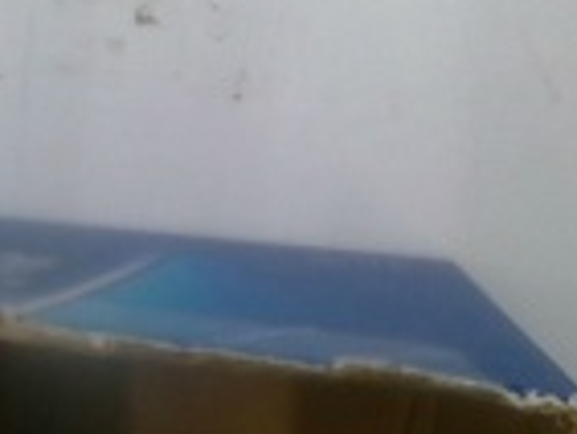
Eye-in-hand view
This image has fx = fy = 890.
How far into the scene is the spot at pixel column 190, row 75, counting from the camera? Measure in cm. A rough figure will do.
~31 cm
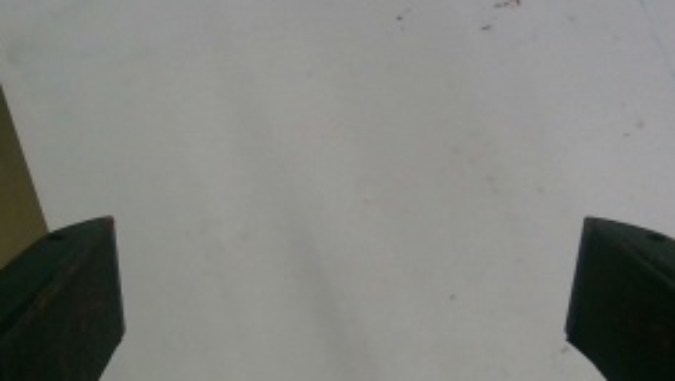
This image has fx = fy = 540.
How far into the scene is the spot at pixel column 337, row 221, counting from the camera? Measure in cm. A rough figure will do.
~25 cm
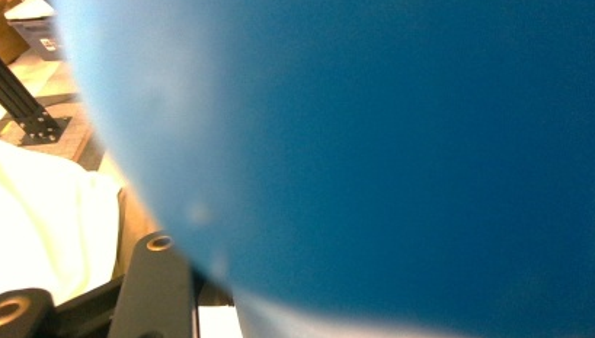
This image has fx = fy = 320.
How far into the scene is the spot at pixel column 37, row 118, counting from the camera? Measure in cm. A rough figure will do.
~123 cm
